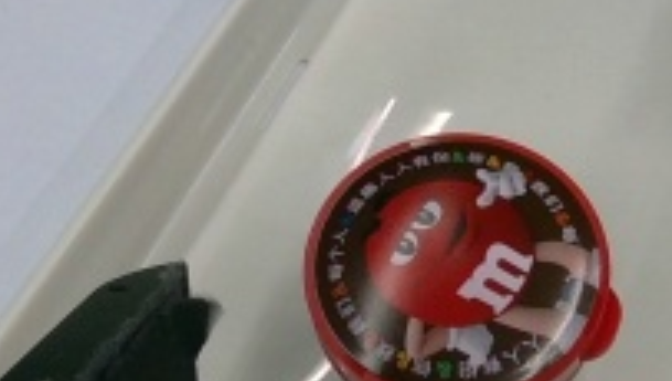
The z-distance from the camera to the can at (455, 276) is 14.7 cm.
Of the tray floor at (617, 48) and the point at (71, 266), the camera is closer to the point at (71, 266).
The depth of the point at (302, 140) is 27.0 cm.
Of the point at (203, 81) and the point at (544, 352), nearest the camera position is the point at (544, 352).
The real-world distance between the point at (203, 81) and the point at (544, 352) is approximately 15.9 cm.
